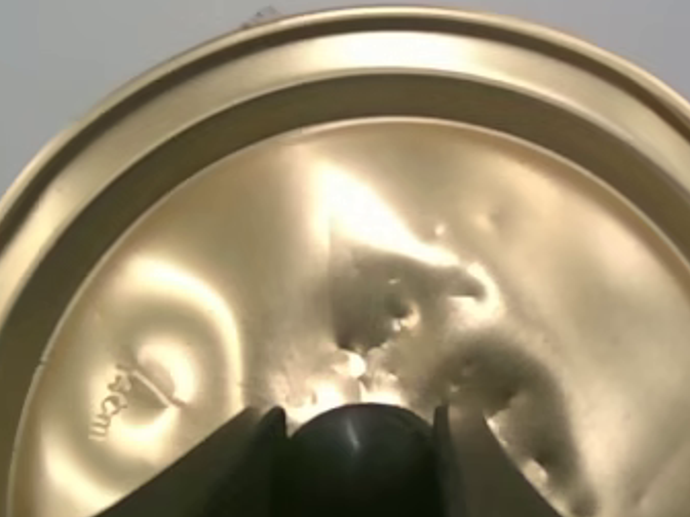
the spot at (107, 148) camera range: 154 mm
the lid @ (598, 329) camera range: 138 mm
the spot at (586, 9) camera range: 377 mm
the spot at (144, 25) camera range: 420 mm
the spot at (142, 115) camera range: 154 mm
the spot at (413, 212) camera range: 148 mm
